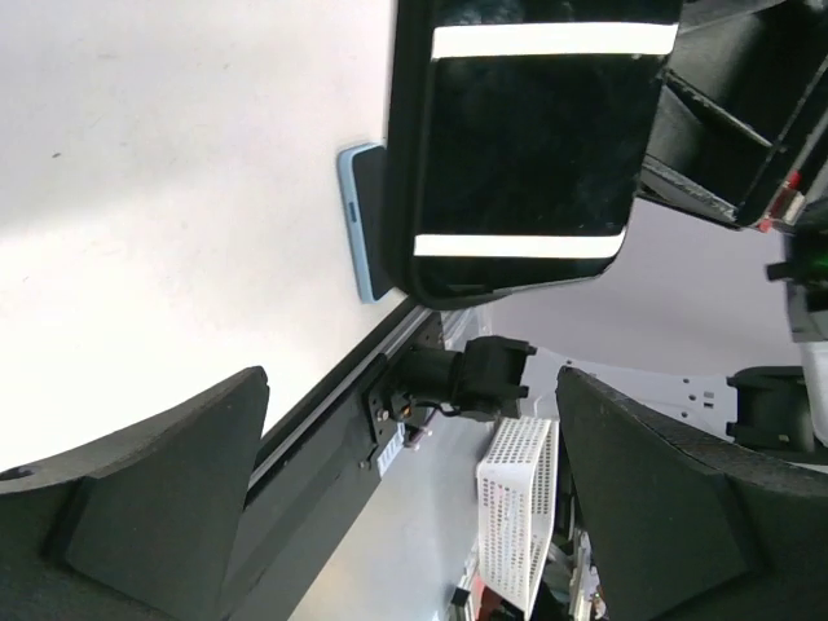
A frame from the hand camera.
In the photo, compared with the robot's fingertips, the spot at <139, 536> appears lower.
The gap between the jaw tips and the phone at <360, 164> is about 0.358 m.
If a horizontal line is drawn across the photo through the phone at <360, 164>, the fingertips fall below it.
